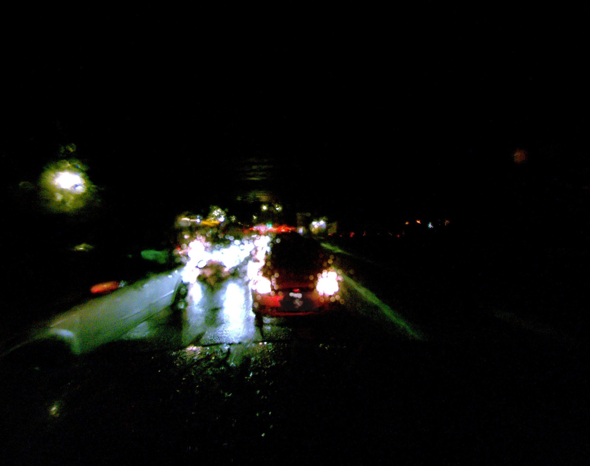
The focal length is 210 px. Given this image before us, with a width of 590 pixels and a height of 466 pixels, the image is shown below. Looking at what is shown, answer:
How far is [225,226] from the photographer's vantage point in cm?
1731

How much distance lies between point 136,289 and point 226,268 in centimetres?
514

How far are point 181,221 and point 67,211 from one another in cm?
1123

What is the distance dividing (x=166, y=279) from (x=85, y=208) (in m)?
12.7

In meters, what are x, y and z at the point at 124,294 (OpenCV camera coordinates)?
(-2.39, 0.82, 2.89)

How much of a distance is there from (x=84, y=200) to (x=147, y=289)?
1324 cm

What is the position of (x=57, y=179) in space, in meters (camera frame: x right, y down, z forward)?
(-12.04, -2.82, 10.44)

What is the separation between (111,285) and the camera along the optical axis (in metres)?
2.65

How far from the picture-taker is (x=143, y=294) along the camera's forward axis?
321 cm

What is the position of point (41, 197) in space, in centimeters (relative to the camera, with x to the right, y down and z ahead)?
(-1201, -176, 977)

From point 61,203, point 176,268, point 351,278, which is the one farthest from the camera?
point 61,203

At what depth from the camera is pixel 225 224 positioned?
1716 cm

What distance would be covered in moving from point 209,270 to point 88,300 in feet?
19.1

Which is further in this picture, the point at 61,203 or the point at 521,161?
the point at 61,203

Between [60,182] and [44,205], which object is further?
[60,182]

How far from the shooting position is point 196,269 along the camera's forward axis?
7.90m

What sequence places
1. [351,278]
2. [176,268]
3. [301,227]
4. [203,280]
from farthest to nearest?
[301,227], [203,280], [351,278], [176,268]

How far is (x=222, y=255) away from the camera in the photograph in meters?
8.27

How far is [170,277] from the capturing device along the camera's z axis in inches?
158

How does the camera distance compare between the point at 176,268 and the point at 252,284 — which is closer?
the point at 252,284

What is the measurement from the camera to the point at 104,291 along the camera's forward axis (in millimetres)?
2673

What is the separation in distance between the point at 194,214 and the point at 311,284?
2544cm

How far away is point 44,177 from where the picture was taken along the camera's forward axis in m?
9.88
